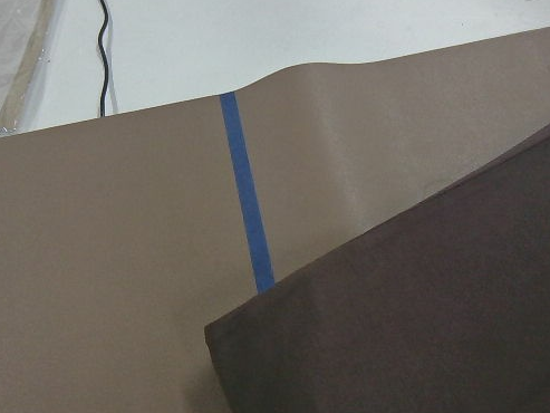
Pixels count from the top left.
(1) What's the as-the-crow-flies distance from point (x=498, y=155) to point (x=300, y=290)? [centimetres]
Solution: It comes to 14.2 centimetres.
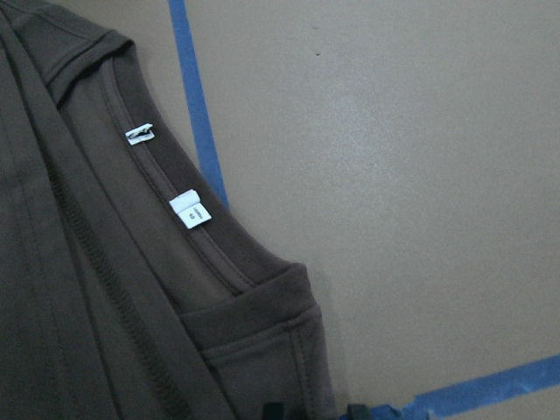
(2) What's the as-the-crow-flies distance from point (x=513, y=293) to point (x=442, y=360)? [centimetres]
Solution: It comes to 4.3 centimetres.
